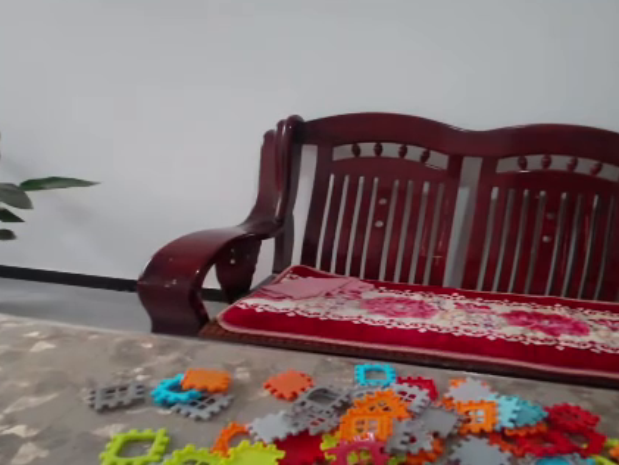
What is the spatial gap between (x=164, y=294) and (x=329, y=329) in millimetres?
345

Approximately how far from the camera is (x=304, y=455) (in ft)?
1.453

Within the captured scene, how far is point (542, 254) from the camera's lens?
4.196ft

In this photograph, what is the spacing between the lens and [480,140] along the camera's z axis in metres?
1.308

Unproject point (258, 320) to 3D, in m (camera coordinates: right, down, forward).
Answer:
(-0.105, 0.249, 1.012)

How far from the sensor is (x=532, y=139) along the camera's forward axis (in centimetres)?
125.8

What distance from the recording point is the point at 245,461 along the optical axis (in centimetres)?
44.1

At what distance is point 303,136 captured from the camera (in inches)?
57.73

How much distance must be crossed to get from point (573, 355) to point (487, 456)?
52.6cm

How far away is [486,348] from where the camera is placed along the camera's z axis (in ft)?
2.814

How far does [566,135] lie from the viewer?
1226mm

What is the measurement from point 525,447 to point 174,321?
2.454 feet

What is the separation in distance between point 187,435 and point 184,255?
589mm

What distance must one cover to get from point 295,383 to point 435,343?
0.406m

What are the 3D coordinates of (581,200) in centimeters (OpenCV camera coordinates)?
(79.7, -12.5, 125.6)

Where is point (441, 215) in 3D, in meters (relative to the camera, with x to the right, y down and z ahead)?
(0.398, -0.068, 1.345)

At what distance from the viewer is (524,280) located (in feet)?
4.251

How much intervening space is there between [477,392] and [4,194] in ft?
4.995
